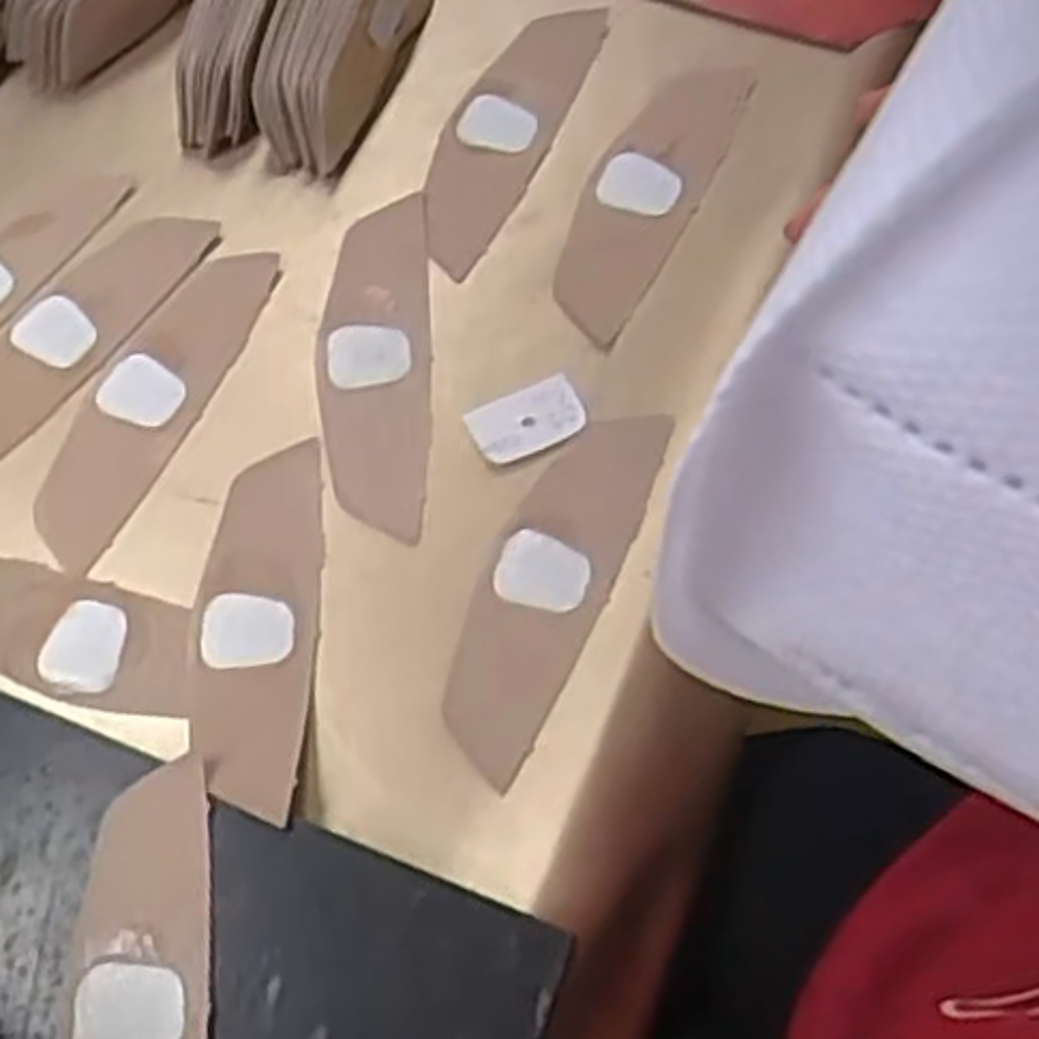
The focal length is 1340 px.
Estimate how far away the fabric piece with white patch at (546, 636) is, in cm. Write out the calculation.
Edges: (665, 415), (484, 779)
True size ≈ 17.3 cm
Size in the image = √((665 - 484)² + (779 - 415)²) = 407 px
Distance from the camera = focal length × true size / size in the image = 1340 × 17.3 / 407 = 57.0 cm
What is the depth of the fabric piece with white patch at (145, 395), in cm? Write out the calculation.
Edges: (270, 254), (58, 563)
True size ≈ 17.3 cm
Size in the image = √((270 - 58)² + (563 - 254)²) = 375 px
Distance from the camera = focal length × true size / size in the image = 1340 × 17.3 / 375 = 61.8 cm
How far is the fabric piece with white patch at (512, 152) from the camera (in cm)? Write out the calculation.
Edges: (601, 8), (449, 278)
True size ≈ 15.7 cm
Size in the image = √((601 - 449)² + (278 - 8)²) = 310 px
Distance from the camera = focal length × true size / size in the image = 1340 × 15.7 / 310 = 67.9 cm
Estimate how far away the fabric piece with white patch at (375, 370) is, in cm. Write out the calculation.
Edges: (400, 199), (400, 543)
True size ≈ 16.0 cm
Size in the image = 543 - 199 = 344 px
Distance from the camera = focal length × true size / size in the image = 1340 × 16.0 / 344 = 62.3 cm
